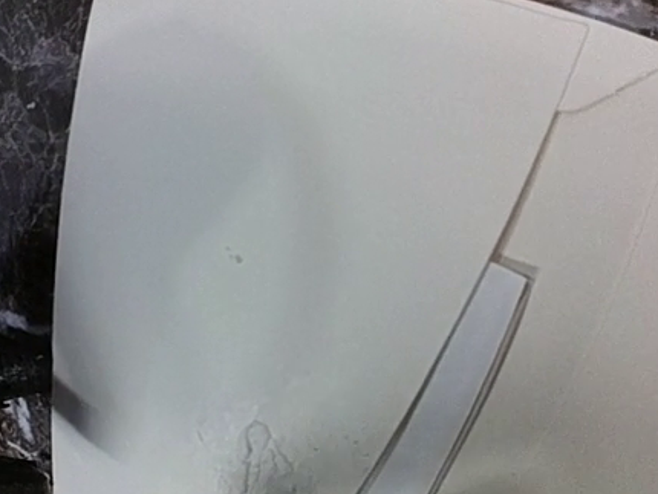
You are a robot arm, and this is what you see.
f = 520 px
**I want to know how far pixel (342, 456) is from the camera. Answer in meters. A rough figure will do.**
Close to 0.09 meters.

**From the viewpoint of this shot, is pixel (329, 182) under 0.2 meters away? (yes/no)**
Yes

